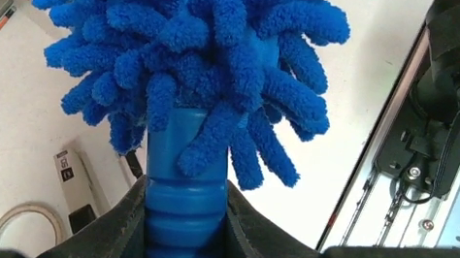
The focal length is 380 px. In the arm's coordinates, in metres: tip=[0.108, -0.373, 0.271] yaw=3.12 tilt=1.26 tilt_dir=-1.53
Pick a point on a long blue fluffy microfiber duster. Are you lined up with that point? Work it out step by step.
Long blue fluffy microfiber duster: pixel (195, 15)
Where the gripper would land if lowered vertically: (183, 185)
Offset right in the image ≈ 0.014 m
Offset up in the image ≈ 0.028 m
Image right, in the arm's axes = (cos(yaw), sin(yaw)) = (cos(3.12), sin(3.12)) = (-1.000, 0.022)
Image up, in the arm's axes = (-sin(yaw), cos(yaw)) = (-0.022, -1.000)
Move = offset right · image right + offset up · image up = 0.014 · (-1.000, 0.022) + 0.028 · (-0.022, -1.000) = (-0.015, -0.028) m
Goal = tip + move = (0.108, -0.373) + (-0.015, -0.028) = (0.093, -0.401) m
Length of the move = √((-0.015)² + (-0.028)²) = 0.032 m
Lined up (within 0.02 m)? 0.032 ≥ 0.02, so no
